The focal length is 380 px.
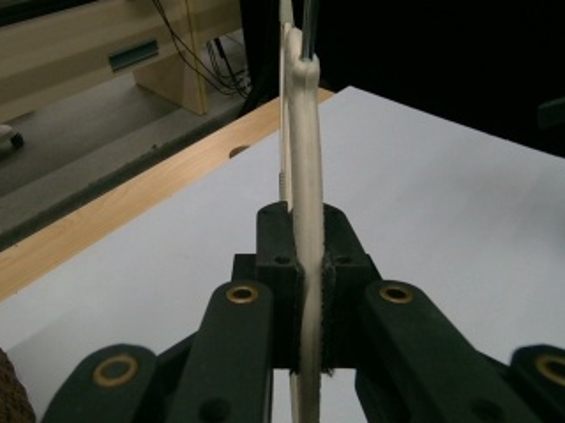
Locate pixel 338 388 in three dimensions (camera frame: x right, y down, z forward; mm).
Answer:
(45, 144, 312)

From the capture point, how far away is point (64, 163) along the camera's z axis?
5.097ft

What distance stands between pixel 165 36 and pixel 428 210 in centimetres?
139.0

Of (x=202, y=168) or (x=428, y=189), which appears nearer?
(x=428, y=189)

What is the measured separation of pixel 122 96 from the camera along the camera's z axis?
1.968 metres

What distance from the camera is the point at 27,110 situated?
4.078 ft

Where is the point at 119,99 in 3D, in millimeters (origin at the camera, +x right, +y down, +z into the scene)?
(-850, -583, 1938)

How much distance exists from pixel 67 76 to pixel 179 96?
60.5cm

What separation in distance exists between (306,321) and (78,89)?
153.3cm

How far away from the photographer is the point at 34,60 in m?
1.187

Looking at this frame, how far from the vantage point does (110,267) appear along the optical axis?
0.403 metres

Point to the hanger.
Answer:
(304, 150)

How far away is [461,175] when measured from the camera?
509 mm

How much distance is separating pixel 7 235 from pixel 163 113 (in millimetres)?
879

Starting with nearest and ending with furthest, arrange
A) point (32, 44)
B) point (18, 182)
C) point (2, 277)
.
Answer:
point (2, 277) → point (32, 44) → point (18, 182)

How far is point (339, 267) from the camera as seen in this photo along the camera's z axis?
3.12 inches

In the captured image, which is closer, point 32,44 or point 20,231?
point 32,44

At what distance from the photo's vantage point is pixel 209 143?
1.976ft
